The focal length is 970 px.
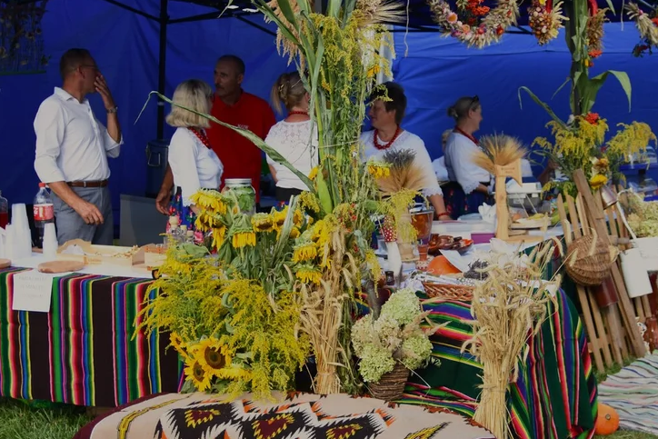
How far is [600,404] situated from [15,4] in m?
4.62

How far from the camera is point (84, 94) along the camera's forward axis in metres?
5.26

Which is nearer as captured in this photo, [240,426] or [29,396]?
[240,426]

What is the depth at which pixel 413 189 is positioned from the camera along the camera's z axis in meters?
4.07

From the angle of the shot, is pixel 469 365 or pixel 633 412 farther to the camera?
pixel 633 412

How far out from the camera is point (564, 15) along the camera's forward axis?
226 inches

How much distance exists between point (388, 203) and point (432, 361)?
0.59m

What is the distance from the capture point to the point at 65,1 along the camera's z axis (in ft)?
23.9

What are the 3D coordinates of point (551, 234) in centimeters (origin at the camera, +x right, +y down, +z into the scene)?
(118, 8, 511)

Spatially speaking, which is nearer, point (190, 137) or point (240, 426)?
point (240, 426)

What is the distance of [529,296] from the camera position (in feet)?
10.4

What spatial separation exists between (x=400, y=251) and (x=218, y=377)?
42.7 inches

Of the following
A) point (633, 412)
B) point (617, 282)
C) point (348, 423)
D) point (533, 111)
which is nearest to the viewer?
point (348, 423)

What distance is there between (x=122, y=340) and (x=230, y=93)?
275 cm

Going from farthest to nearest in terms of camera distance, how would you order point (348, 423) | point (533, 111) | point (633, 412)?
point (533, 111) → point (633, 412) → point (348, 423)

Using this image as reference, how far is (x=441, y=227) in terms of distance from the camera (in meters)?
5.20

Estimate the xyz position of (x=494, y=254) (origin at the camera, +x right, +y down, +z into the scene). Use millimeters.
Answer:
(647, 138, 3764)

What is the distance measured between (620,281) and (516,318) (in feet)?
7.74

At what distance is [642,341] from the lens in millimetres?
5361

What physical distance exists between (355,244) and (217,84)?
3109 mm

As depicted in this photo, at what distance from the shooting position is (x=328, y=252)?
11.0 feet

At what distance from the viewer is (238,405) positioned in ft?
10.5

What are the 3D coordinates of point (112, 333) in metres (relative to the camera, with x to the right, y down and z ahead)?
(-0.85, 0.45, 3.88)
